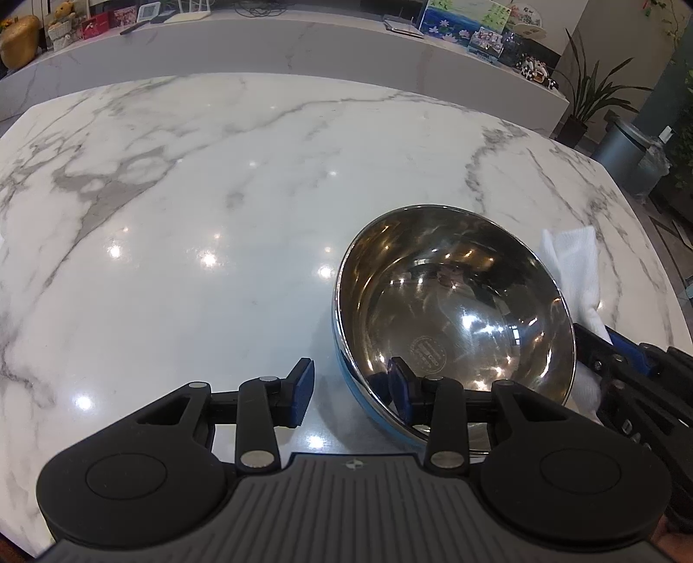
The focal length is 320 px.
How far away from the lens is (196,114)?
0.298 metres

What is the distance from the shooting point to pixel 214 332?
18.1 cm

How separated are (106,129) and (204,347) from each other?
320 millimetres

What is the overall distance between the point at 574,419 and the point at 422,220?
0.128 metres

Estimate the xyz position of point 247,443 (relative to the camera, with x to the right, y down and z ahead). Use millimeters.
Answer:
(-24, 35, 65)

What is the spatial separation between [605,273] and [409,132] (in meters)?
0.286

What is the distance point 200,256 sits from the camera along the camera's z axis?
20.6 cm

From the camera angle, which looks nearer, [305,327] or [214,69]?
[305,327]

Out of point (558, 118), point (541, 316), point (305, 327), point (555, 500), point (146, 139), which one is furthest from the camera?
point (558, 118)

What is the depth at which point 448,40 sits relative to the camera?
3.685ft

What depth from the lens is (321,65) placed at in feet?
3.606

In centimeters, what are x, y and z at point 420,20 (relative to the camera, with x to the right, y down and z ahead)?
(31.1, -122.2, 106.8)

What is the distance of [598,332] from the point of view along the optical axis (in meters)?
0.149

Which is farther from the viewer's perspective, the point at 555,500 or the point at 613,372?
the point at 613,372

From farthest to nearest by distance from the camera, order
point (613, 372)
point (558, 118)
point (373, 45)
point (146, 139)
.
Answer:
point (558, 118), point (373, 45), point (146, 139), point (613, 372)

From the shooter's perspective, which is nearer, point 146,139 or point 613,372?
point 613,372

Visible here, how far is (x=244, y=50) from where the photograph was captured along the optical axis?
100.1 cm

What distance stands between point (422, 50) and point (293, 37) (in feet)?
1.721

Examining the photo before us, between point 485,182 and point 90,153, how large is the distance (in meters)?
0.440

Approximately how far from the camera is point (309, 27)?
94.7 cm

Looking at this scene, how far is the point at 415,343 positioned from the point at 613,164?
1845mm

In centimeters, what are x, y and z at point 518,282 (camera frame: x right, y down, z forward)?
(9.4, -0.4, 16.7)

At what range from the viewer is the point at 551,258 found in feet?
0.599
